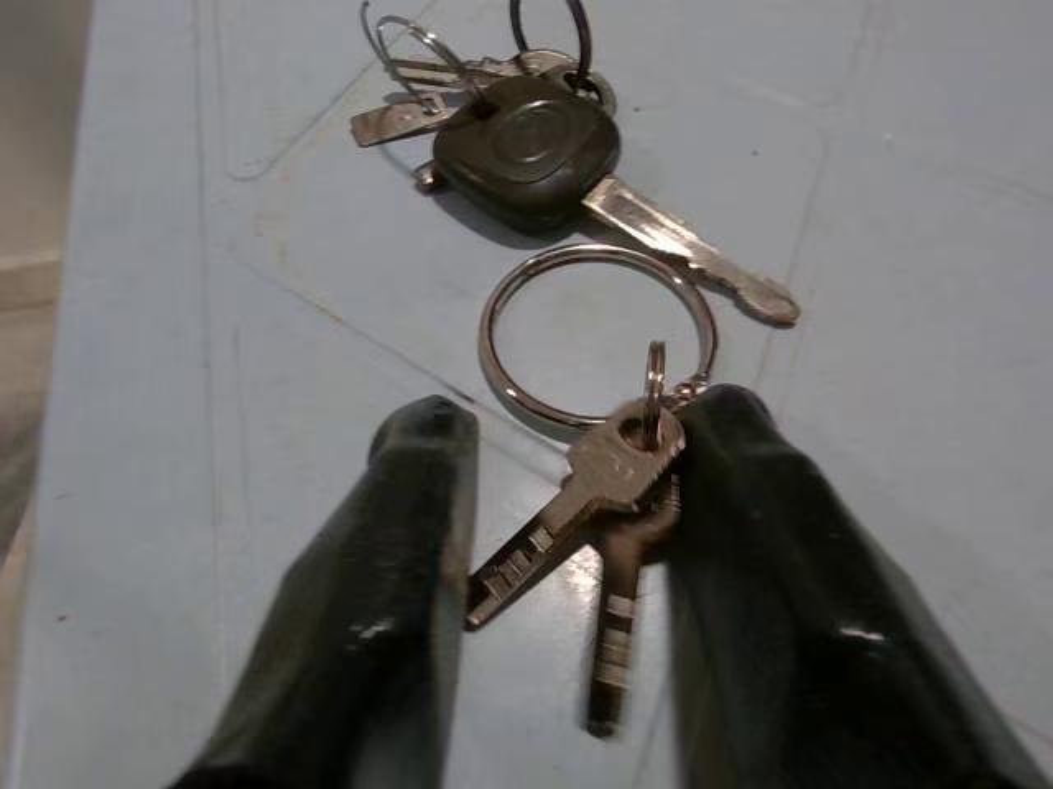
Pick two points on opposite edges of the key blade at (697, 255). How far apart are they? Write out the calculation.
Actual span: about 4.5 cm
Endpoints: (595, 188), (796, 320)
Span in the image = sqrt((796 - 595)^2 + (320 - 188)^2) = 240 px
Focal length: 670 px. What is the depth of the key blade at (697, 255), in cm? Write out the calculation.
Depth = focal length * actual span / span in the image = 670 * 4.5 / 240 = 12.6 cm
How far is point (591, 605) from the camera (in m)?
0.10
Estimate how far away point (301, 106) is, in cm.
15.2
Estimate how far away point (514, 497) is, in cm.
10.8
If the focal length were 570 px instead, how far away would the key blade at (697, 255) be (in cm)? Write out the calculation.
Depth = focal length * actual span / span in the image = 570 * 4.5 / 240 = 10.7 cm
